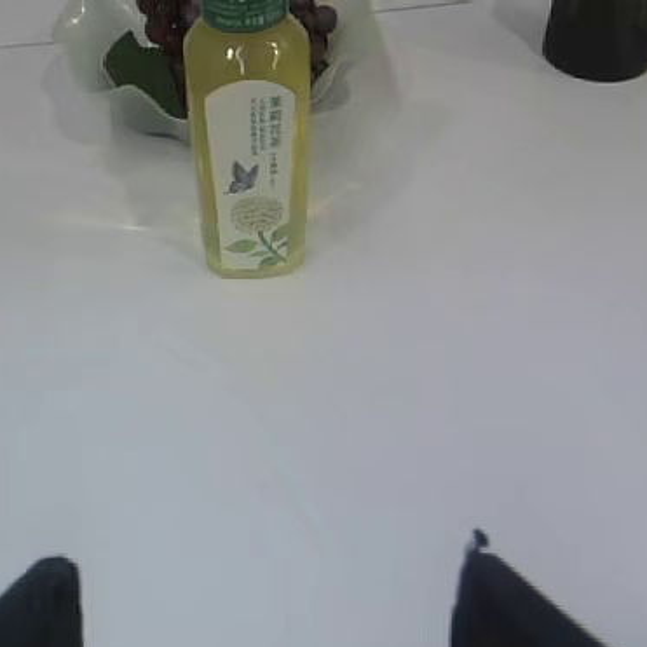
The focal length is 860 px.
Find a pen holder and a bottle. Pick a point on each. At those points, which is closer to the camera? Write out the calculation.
Pen holder: pixel (599, 35), depth ~ 59.8 cm
Bottle: pixel (250, 142), depth ~ 42.9 cm
Compare the depths: 42.9 < 59.8
Closer: bottle
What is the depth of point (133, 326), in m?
0.478
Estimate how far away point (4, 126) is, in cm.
60.4
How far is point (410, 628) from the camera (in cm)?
36.4
